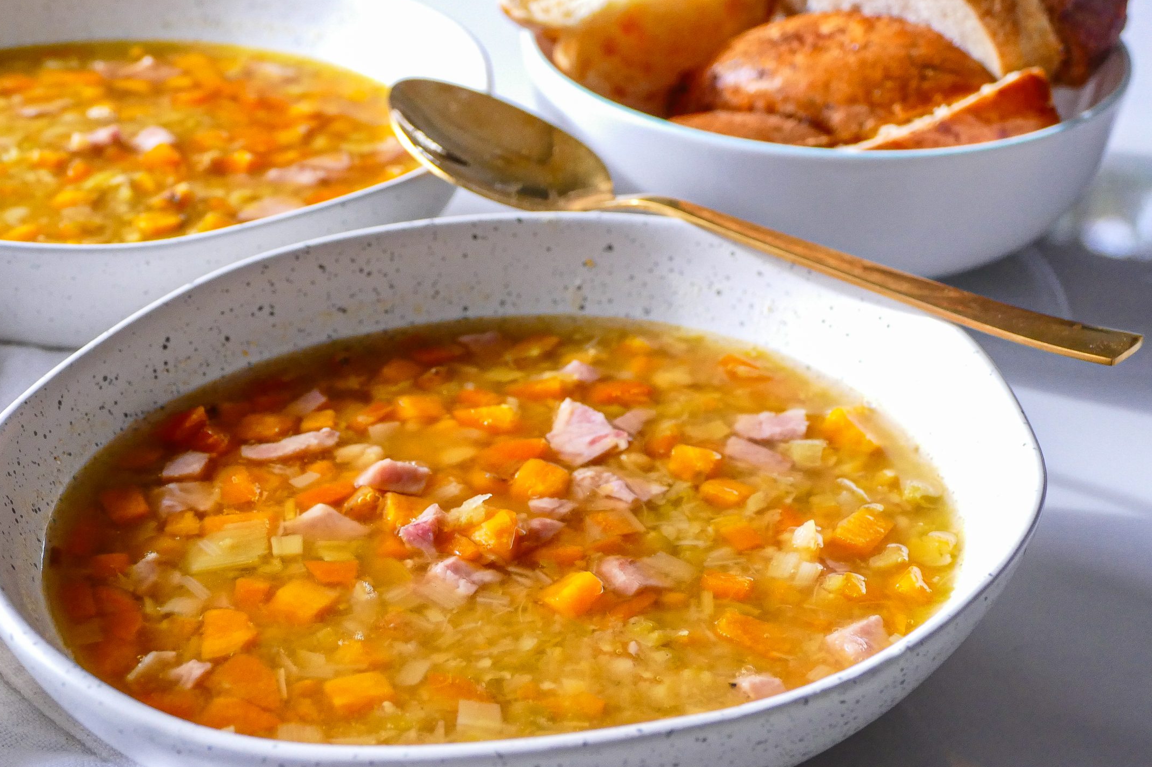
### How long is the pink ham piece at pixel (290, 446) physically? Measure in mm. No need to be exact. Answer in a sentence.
It's 21mm long.

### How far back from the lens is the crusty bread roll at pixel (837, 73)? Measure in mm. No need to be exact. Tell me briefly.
About 478mm from the camera.

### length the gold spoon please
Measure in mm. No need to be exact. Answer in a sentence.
I'd guess 190mm.

